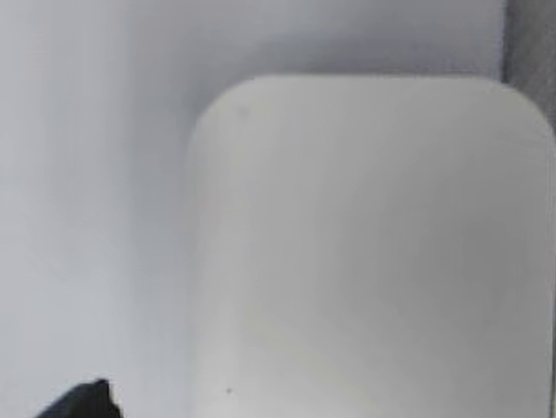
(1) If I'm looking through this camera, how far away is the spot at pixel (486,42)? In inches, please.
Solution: approx. 7.0 in
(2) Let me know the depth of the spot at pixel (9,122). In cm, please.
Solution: approx. 19.5 cm
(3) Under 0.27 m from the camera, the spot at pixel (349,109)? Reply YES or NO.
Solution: YES
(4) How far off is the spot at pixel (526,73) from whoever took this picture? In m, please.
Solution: approx. 0.178 m
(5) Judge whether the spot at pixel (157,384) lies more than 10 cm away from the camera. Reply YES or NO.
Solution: YES
